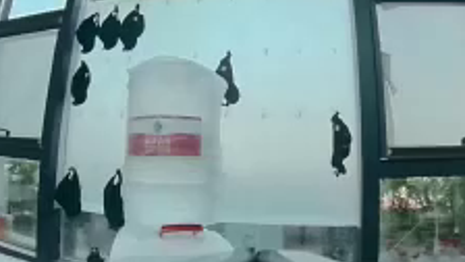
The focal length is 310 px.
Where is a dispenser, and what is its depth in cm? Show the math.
Pixel: (167, 163)
Opposite edges: (123, 167), (221, 167)
Apparent size = 221 − 123 = 98 px
Physical size ≈ 24.6 cm
Depth = focal length × physical size / apparent size = 310 × 24.6 / 98 = 77.8 cm
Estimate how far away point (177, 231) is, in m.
0.725
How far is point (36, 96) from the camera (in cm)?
179.8
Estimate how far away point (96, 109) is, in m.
1.684
